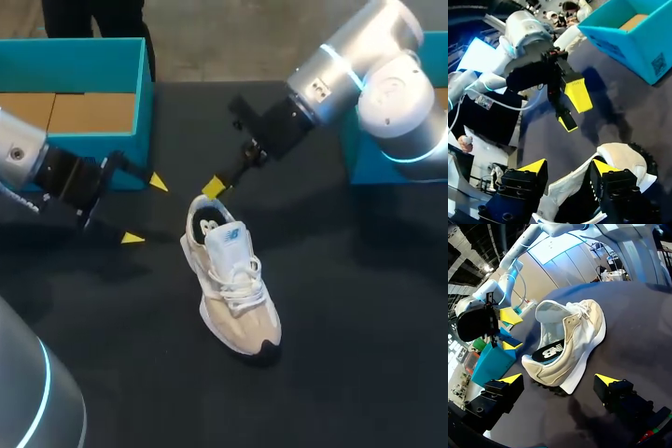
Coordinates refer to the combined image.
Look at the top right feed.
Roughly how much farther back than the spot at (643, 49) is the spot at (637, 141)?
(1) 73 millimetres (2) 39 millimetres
2

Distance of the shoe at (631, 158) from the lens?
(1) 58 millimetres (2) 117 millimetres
2

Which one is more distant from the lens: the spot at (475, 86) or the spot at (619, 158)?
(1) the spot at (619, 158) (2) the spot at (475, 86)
2

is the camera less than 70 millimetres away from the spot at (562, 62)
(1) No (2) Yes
1

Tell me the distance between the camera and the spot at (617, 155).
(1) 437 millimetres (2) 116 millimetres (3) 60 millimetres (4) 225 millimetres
2

